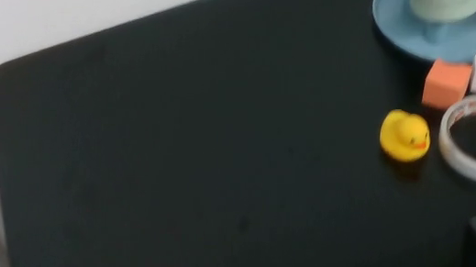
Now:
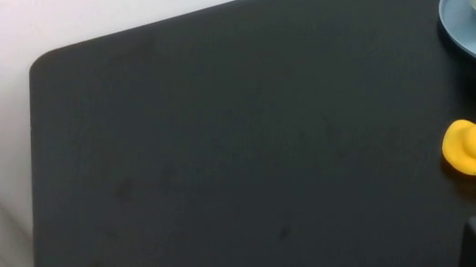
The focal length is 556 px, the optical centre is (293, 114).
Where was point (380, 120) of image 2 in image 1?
[324, 115]
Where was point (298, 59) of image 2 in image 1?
[246, 60]
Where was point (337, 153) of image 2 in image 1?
[287, 148]
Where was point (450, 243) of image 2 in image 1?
[390, 223]
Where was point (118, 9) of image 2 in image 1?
[68, 19]
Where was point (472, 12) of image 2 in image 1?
[404, 10]
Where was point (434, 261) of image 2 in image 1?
[376, 240]
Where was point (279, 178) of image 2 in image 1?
[235, 175]
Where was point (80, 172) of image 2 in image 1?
[45, 181]
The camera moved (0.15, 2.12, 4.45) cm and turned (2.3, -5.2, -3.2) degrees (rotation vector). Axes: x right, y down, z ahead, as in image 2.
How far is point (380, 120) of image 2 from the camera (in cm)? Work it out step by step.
Same point in image 1: (324, 115)
Lens distortion: small
Without the rotation = (324, 115) rotated by (-2.3, 5.2, 3.2) degrees = (374, 141)
Parallax in y = 141 − 120 = 21 px
Pixels from centre = 141 − 114 = 27 px
Depth = (focal length × move down − pixels from centre × move ahead) ÷ parallax = (556 × 2.12 − 27 × 4.45) ÷ 21 = (1178.72 − 120.15) ÷ 21 = 1058.57 ÷ 21 = 50.4 cm
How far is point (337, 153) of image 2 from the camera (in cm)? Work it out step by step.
Same point in image 1: (287, 148)
Lens distortion: small
Without the rotation = (287, 148) rotated by (-2.3, 5.2, 3.2) degrees = (335, 172)
Parallax in y = 172 − 153 = 19 px
Pixels from centre = 172 − 114 = 58 px
Depth = (focal length × move down − pixels from centre × move ahead) ÷ parallax = (556 × 2.12 − 58 × 4.45) ÷ 19 = (1178.72 − 258.1) ÷ 19 = 920.62 ÷ 19 = 48.5 cm
